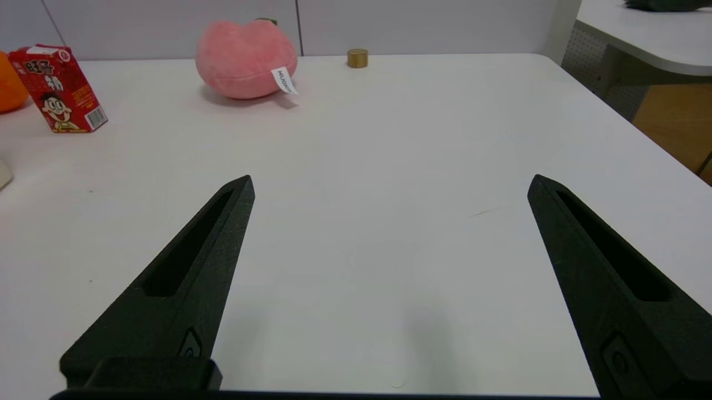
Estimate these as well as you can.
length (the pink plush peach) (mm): 120
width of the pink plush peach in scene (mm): 85
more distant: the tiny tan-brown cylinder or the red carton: tiny tan-brown cylinder
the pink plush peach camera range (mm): 408
